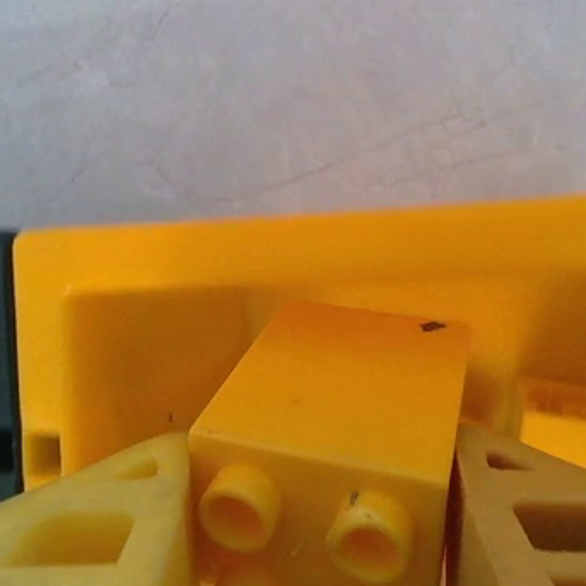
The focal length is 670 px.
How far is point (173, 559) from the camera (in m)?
0.07
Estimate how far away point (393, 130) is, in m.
0.17
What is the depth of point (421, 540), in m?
0.07
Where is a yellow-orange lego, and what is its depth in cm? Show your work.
Location: (322, 448)
Endpoints: (192, 455), (446, 488)
Apparent size = sqrt((446 - 192)^2 + (488 - 455)^2) = 256 px
Physical size ≈ 3.0 cm
Distance from the camera = focal length * physical size / apparent size = 670 * 3.0 / 256 = 7.9 cm
